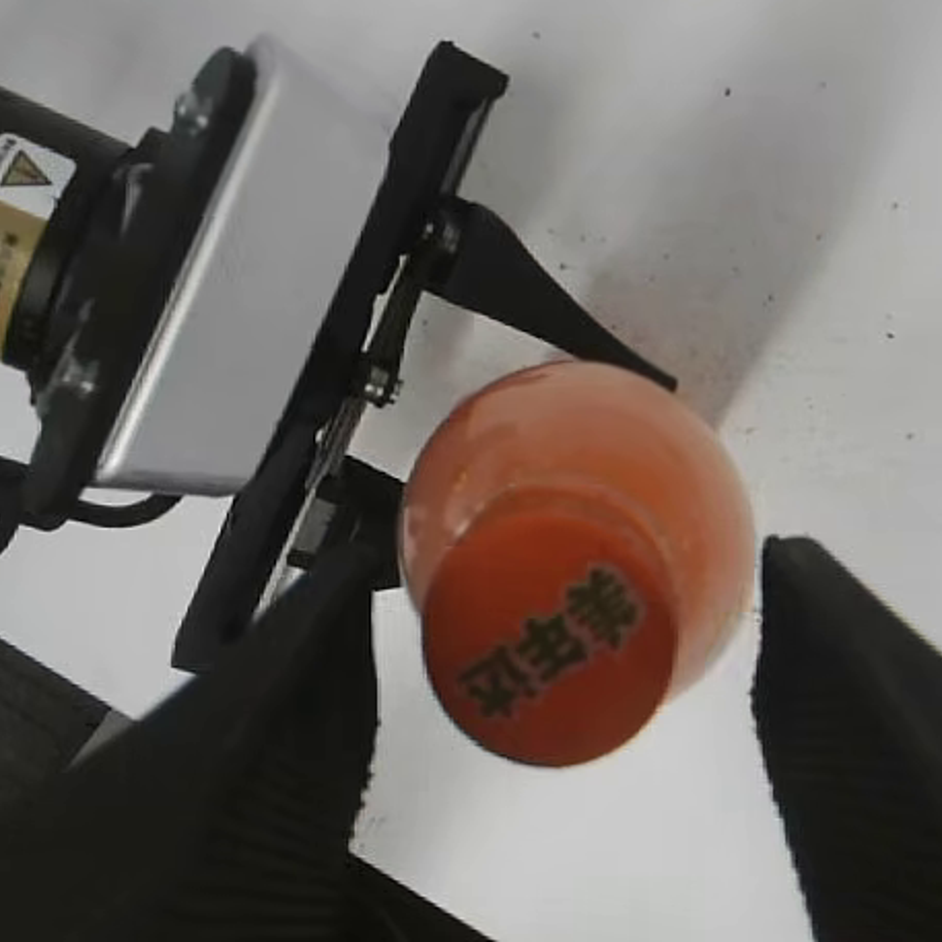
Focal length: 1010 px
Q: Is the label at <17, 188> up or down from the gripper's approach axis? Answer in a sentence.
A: For pointing at the label at <17, 188>, the required vertical shift in the end effector's frame is up.
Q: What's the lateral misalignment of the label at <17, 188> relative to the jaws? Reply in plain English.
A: 10.7 cm to the left to line up with the label at <17, 188>.
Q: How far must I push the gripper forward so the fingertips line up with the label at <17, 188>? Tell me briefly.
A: Close to 10.5 cm.
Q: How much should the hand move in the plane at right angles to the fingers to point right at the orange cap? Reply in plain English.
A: Needs 0.2 cm to the left and 0.6 cm up to point at the orange cap.
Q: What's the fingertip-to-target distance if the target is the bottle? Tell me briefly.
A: Roughly 1.3 cm.
